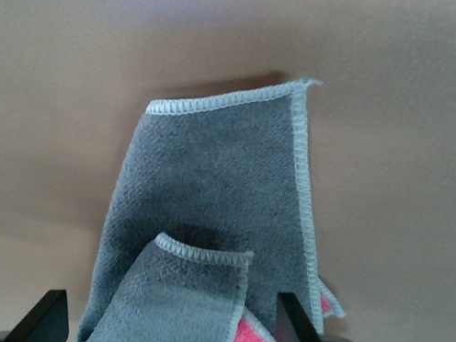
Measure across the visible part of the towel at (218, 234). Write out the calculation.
Physical size ~ 10.7 cm
Edge pixels: (102, 237), (313, 232)
Size in the image = sqrt((313 - 102)**2 + (237 - 232)**2) = 211 px
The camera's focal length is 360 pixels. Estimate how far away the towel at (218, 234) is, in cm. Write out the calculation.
Distance = focal length * physical size / size in the image = 360 * 10.7 / 211 = 18.3 cm
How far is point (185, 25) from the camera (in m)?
0.139
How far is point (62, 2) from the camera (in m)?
0.139
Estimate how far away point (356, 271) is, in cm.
18.9
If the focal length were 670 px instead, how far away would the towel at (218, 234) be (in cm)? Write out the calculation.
Distance = focal length * physical size / size in the image = 670 * 10.7 / 211 = 34.0 cm
